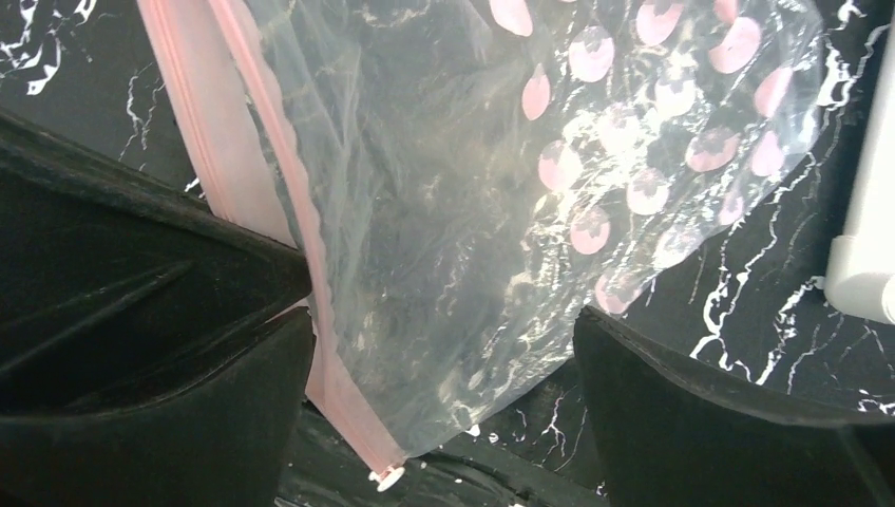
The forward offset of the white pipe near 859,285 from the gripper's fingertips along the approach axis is 7.9 cm.
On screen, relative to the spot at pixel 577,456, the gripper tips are higher.
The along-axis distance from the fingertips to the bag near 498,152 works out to 15.0 cm.
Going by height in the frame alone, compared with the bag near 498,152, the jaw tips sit lower.
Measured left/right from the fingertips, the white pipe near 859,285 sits 25.2 cm right.
